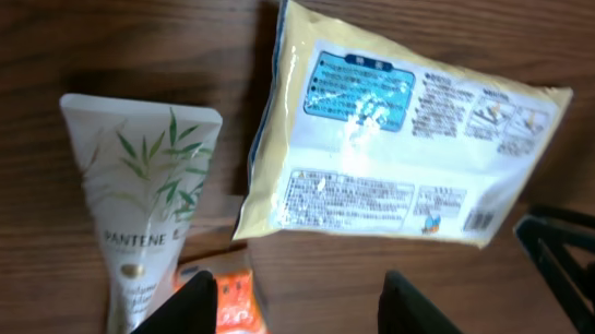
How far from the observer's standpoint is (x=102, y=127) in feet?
0.544

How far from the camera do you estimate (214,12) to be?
0.181m

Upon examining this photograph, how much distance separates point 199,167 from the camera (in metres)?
0.183

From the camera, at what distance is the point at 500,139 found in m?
0.235

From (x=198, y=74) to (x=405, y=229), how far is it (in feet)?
0.538

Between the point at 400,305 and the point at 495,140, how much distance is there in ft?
0.642

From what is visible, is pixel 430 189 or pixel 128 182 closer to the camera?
pixel 128 182

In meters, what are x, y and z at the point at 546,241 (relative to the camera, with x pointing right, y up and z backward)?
(0.152, -0.046, -0.217)

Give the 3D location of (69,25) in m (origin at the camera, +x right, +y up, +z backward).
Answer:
(-0.110, 0.068, -0.167)

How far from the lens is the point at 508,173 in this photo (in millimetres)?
249

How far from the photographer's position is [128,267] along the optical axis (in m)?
0.178

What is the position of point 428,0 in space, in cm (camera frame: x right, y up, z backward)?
(7.7, 9.9, -20.9)

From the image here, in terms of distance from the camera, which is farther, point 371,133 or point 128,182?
point 371,133

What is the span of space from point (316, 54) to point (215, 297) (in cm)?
12.5

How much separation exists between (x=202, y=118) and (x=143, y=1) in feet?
0.207

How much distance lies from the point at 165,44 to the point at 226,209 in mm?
107

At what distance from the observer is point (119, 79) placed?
7.20 inches

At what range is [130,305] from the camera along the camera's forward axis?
183mm

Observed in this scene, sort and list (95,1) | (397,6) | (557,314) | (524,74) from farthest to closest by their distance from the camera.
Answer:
(557,314), (524,74), (397,6), (95,1)

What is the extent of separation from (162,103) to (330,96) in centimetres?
9.2

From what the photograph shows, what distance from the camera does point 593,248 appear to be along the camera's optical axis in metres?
0.199

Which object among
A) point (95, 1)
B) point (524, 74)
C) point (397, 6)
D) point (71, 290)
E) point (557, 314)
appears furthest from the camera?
point (557, 314)

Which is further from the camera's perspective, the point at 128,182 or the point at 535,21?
the point at 535,21
